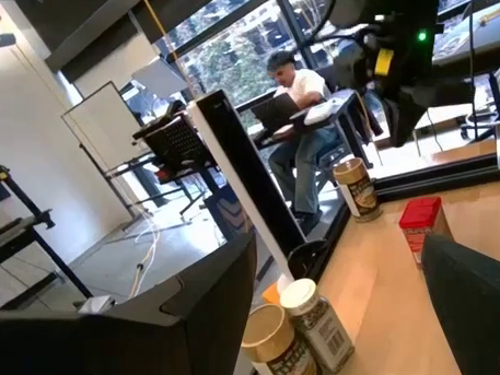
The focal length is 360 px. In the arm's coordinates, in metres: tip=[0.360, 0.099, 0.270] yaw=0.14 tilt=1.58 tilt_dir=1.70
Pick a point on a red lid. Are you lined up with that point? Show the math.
Red lid: pixel (421, 209)
Going straight down, the gripper lands: below the picture
Gap right in the picture ≈ 0.086 m
Gap up in the picture ≈ 0.344 m
Picture right, in the arm's axes = (cos(yaw), sin(yaw)) = (cos(0.14), sin(0.14)) = (0.990, 0.140)
Picture up, in the arm's axes = (-sin(yaw), cos(yaw)) = (-0.140, 0.990)
Move = gap right × picture right + gap up × picture up = 0.086 × (0.990, 0.140) + 0.344 × (-0.140, 0.990) = (0.037, 0.353) m
Target = tip + move = (0.360, 0.099) + (0.037, 0.353) = (0.397, 0.452) m
Length of the move = √(0.037² + 0.353²) = 0.355 m
Lined up (within 0.02 m)? 0.355 ≥ 0.02, so no
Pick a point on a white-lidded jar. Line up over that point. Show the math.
White-lidded jar: pixel (307, 306)
Going straight down, the gripper lands: below the picture
Gap right in the picture ≈ -0.082 m
Gap up in the picture ≈ 0.221 m
Picture right, in the arm's axes = (cos(yaw), sin(yaw)) = (cos(0.14), sin(0.14)) = (0.990, 0.140)
Picture up, in the arm's axes = (-sin(yaw), cos(yaw)) = (-0.140, 0.990)
Move = gap right × picture right + gap up × picture up = -0.082 × (0.990, 0.140) + 0.221 × (-0.140, 0.990) = (-0.112, 0.207) m
Target = tip + move = (0.360, 0.099) + (-0.112, 0.207) = (0.248, 0.306) m
Length of the move = √((-0.112)² + 0.207²) = 0.235 m
Already lined up (within 0.02 m)? 0.235 ≥ 0.02, so no
